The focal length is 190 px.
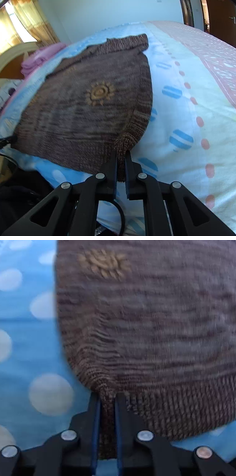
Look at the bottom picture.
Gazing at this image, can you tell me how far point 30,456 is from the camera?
6.6cm

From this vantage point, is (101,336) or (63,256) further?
(63,256)

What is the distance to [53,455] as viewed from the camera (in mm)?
63

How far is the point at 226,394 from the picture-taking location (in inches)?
5.58

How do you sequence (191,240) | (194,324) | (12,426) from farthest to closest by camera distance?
1. (191,240)
2. (194,324)
3. (12,426)

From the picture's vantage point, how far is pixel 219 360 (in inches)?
5.95

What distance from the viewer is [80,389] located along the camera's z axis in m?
0.126

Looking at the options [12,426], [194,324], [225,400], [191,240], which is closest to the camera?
[12,426]

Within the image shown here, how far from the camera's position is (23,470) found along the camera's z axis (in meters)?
0.061

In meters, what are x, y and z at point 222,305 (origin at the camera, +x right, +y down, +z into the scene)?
(0.113, -0.054, 0.178)

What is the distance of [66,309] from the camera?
0.148 m

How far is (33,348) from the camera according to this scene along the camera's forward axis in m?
0.131

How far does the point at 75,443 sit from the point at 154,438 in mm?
33

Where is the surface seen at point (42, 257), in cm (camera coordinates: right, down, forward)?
(-8.0, -10.8, 17.4)

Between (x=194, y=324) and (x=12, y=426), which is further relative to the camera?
(x=194, y=324)

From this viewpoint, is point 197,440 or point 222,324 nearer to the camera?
point 197,440

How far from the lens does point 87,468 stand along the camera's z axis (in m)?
0.065

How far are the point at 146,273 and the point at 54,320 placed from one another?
0.105 meters

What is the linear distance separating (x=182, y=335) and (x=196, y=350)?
0.018 metres

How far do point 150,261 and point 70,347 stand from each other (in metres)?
0.134

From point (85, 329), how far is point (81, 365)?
32 mm

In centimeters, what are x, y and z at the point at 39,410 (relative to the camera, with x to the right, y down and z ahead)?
(-5.2, 3.5, 11.7)

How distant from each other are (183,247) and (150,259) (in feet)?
0.259
